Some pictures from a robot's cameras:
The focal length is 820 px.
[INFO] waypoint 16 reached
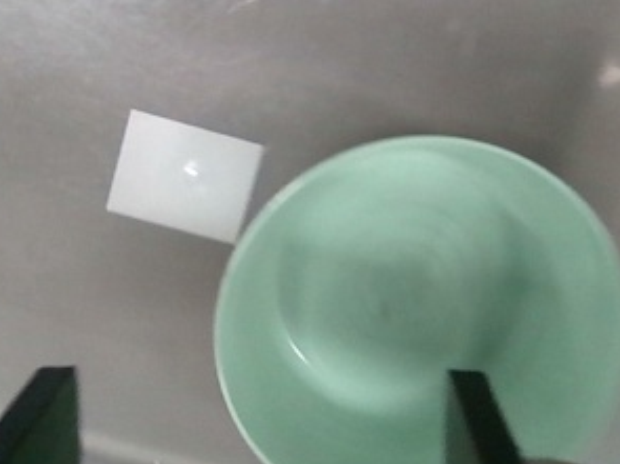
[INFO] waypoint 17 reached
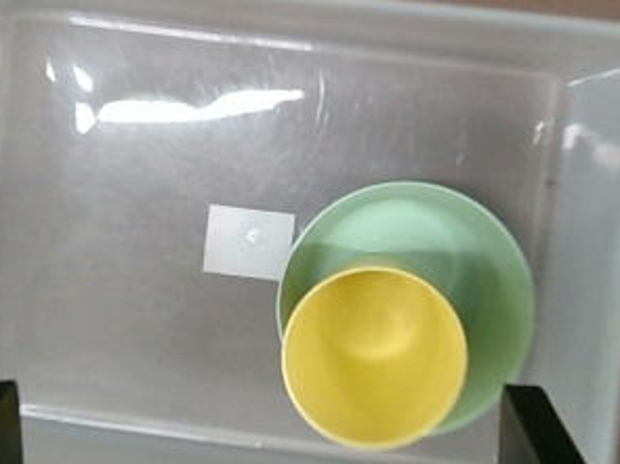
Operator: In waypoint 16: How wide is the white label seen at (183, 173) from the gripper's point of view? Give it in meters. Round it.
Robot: 0.05
